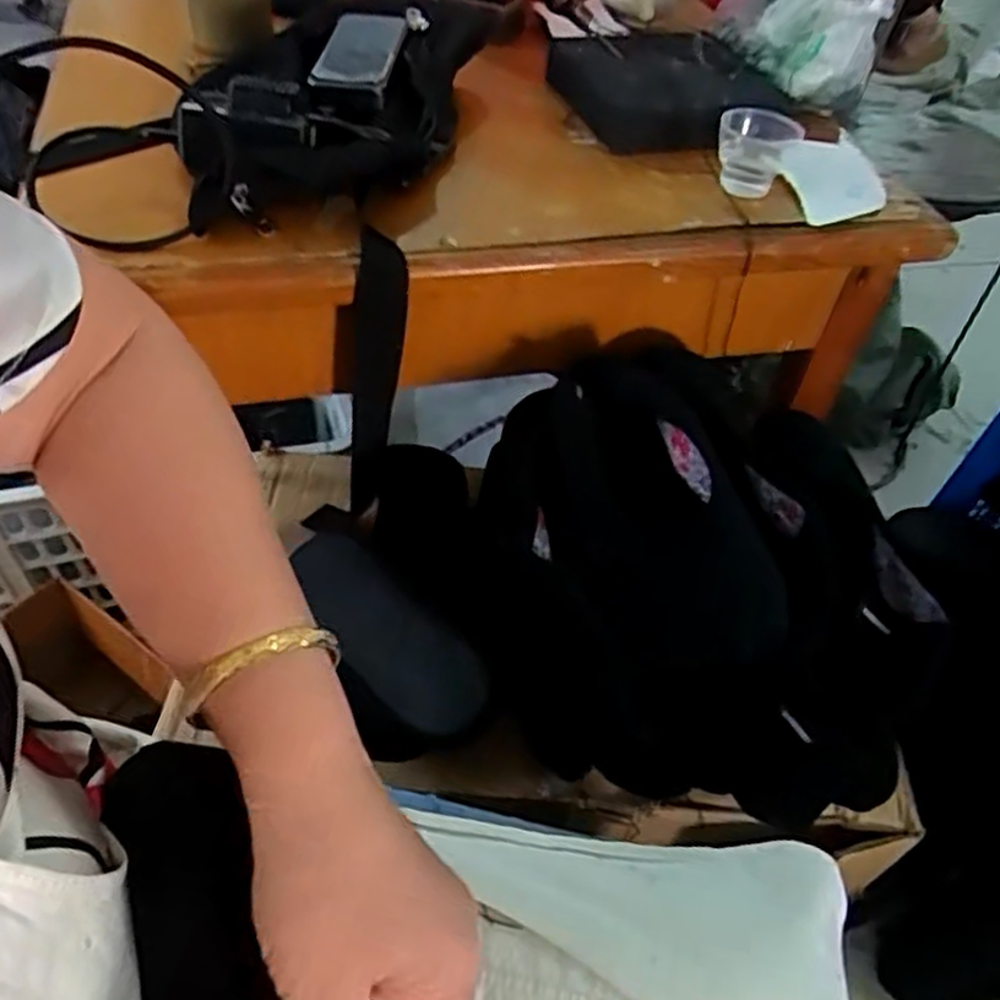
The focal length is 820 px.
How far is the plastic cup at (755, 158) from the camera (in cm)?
56.7
